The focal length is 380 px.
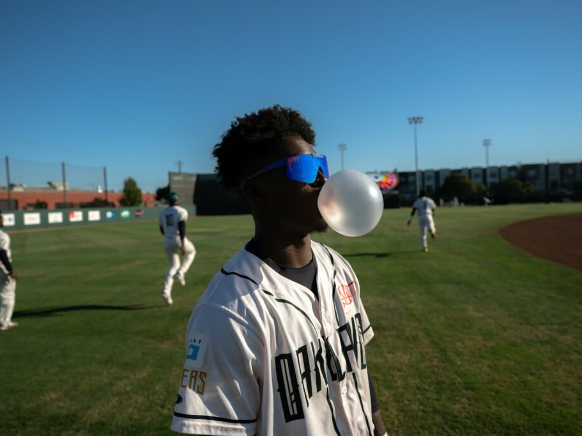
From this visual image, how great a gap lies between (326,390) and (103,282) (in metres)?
10.4

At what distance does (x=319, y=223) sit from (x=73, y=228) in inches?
1477

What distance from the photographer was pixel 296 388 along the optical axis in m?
1.59

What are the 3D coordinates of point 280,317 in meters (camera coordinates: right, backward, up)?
(-0.05, -1.59, -0.42)

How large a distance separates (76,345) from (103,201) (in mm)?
45229

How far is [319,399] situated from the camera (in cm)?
168

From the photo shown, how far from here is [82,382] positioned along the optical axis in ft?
15.1

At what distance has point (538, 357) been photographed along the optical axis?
4.78m

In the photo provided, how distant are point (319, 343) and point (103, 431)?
9.95 ft

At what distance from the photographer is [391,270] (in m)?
10.7

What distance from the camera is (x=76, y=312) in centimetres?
763

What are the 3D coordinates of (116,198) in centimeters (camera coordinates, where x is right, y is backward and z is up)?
(-3053, -6587, 334)

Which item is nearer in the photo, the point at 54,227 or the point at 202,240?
the point at 202,240

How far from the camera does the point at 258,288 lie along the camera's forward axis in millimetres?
1594

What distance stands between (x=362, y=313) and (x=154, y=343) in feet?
15.0

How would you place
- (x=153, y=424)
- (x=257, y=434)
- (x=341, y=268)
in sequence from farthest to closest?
(x=153, y=424) > (x=341, y=268) > (x=257, y=434)

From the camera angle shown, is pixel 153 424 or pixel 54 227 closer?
pixel 153 424

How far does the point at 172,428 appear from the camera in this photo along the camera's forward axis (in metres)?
1.38

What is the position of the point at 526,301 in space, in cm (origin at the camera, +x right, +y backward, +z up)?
(453, -727, -161)

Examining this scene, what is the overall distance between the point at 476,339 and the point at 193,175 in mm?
63366

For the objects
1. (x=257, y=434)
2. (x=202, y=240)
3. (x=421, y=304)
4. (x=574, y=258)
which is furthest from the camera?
(x=202, y=240)

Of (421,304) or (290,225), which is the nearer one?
(290,225)

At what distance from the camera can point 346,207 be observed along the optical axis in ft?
5.56
